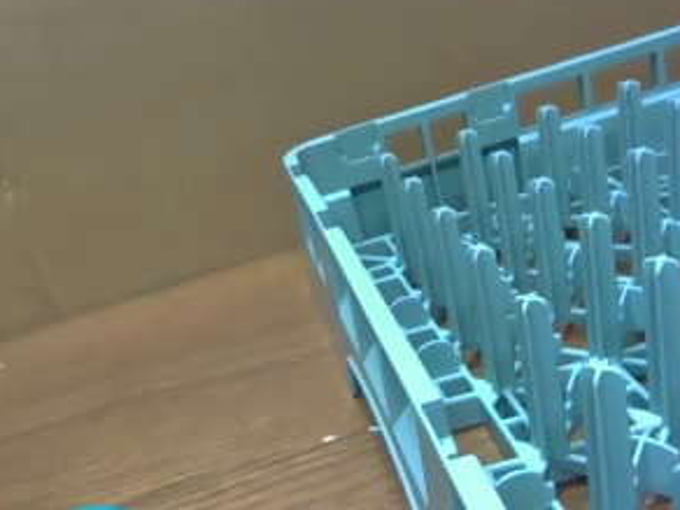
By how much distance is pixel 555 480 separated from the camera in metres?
0.339

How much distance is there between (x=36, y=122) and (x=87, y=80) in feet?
0.171

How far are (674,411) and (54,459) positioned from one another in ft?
1.099

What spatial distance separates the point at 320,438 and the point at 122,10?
13.47 inches

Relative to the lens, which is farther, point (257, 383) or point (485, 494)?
point (257, 383)

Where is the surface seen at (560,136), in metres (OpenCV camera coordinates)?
(0.136, -0.075, 0.510)

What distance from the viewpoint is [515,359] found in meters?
0.391

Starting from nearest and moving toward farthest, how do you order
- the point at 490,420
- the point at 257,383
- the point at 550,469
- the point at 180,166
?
1. the point at 550,469
2. the point at 490,420
3. the point at 257,383
4. the point at 180,166

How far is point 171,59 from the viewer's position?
22.13 inches

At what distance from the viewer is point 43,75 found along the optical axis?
1.786 feet

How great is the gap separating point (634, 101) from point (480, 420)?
0.249 metres

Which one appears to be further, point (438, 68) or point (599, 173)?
point (438, 68)

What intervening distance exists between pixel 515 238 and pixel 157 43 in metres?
0.292

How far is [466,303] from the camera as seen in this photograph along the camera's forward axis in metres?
0.441

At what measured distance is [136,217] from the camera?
0.604m

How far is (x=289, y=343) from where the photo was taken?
0.509 m

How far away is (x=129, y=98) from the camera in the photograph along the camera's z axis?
1.858 feet

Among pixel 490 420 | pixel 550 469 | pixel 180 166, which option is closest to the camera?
pixel 550 469

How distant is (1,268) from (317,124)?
28.7 centimetres

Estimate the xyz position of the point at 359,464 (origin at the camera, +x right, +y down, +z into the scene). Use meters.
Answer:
(0.009, 0.106, 0.386)

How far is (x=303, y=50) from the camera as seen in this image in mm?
583

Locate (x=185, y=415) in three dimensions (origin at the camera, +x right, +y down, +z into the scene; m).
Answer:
(-0.096, 0.099, 0.457)

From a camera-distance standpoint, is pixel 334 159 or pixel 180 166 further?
pixel 180 166
